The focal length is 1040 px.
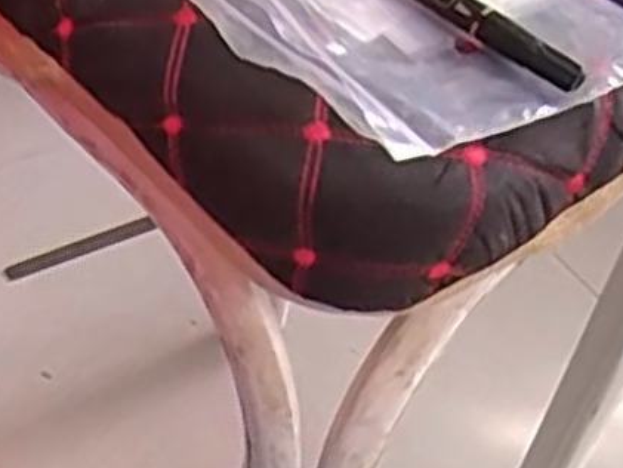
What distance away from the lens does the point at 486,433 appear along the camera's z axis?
819 millimetres

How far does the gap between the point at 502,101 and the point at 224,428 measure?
0.59 m

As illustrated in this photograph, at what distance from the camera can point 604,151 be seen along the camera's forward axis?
314 mm

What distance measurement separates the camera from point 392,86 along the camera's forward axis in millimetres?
279

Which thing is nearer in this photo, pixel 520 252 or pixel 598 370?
pixel 520 252

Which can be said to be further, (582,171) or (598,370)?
(598,370)

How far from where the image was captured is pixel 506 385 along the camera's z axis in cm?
84.4

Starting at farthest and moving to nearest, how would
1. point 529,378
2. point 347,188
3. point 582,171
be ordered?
point 529,378 → point 582,171 → point 347,188

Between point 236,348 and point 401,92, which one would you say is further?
point 236,348

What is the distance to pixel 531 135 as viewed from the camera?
28.9 cm

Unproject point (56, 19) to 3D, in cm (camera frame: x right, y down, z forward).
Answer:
(-7.9, -6.6, 31.6)

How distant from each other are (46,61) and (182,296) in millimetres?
525

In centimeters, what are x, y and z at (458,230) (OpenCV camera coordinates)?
(3.9, -0.1, 28.5)

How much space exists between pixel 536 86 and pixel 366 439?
122mm

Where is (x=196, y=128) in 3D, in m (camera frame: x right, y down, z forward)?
(-0.032, -0.030, 0.289)

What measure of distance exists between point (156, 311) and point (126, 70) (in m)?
0.57

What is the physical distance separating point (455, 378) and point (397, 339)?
0.54 m

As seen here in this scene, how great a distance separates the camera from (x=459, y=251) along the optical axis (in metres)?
0.29

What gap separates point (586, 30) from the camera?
0.32m

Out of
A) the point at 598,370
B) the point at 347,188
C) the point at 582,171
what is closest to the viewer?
the point at 347,188

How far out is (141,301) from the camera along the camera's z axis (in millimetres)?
866

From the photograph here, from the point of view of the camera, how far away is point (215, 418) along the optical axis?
83.5 centimetres

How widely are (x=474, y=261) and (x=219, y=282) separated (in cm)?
7.8
